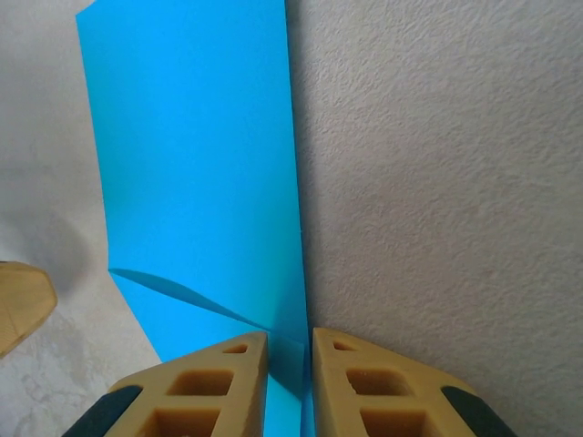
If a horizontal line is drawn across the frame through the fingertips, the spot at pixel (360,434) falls below it.
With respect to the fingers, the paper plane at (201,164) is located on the left.
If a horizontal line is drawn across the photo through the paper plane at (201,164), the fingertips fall below it.
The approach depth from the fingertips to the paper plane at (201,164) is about 32 millimetres.
